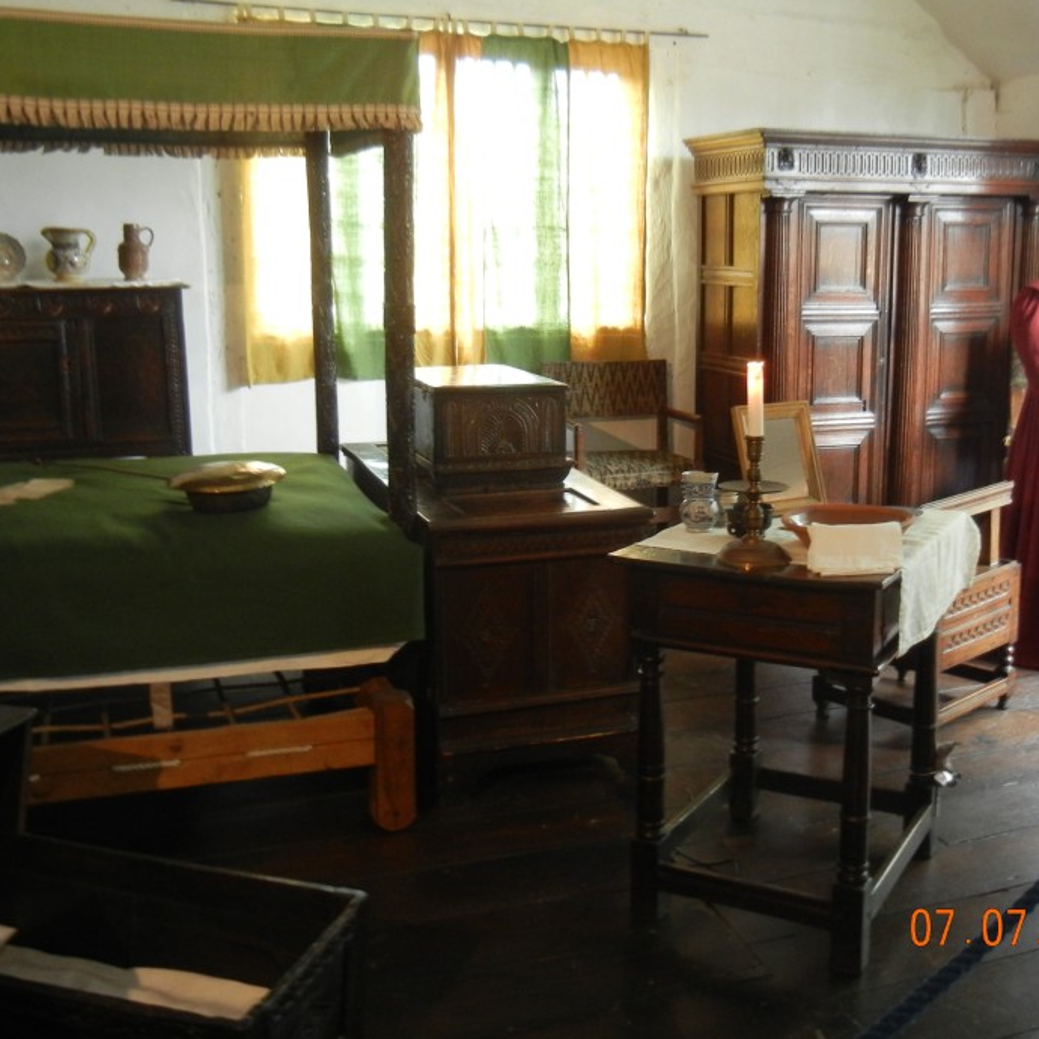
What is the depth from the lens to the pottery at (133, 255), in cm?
479.0
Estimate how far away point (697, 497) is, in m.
2.92
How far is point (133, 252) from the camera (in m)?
4.73
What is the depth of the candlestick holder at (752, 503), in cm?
274.5
